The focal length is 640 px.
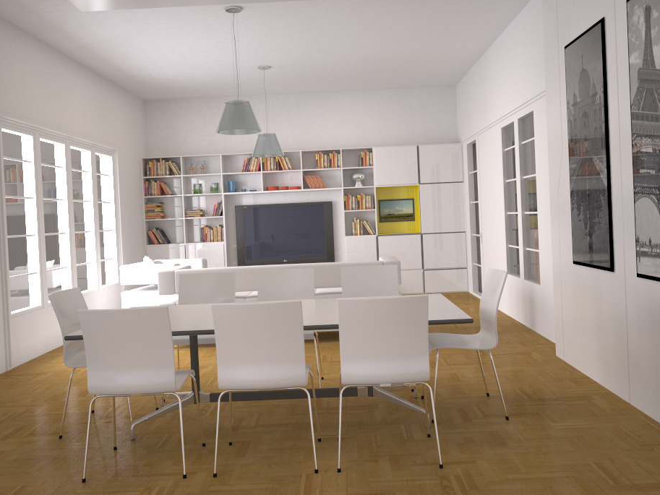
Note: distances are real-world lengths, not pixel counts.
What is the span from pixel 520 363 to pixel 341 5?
153 inches

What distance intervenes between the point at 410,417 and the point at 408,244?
652cm

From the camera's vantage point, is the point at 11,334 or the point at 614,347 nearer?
the point at 614,347

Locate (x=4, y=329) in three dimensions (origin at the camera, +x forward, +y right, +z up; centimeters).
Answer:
(625, -315, -79)

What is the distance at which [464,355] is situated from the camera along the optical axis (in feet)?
19.7

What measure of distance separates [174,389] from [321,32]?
202 inches

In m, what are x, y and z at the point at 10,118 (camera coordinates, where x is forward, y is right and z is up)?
(6.42, -3.21, 1.29)

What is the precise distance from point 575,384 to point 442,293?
5710mm

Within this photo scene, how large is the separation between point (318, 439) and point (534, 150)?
4.31 meters

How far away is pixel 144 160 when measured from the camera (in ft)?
35.6

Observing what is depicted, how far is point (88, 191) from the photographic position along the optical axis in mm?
8547

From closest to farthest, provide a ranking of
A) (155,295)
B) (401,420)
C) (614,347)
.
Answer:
(401,420) → (614,347) → (155,295)

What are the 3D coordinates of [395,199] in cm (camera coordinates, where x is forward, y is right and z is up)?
(1092, 112, 82)

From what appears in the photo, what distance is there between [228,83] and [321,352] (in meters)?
5.21

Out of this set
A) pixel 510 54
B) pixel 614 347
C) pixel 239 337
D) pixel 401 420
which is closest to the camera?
pixel 239 337

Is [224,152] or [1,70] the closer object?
[1,70]

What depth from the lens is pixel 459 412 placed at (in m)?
4.33

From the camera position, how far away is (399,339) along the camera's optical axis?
340 centimetres

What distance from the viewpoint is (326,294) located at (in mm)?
6927

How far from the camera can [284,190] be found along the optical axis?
10672 millimetres

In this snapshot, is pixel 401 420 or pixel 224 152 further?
pixel 224 152

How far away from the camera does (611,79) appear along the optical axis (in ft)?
14.3

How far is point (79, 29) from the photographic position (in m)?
6.89
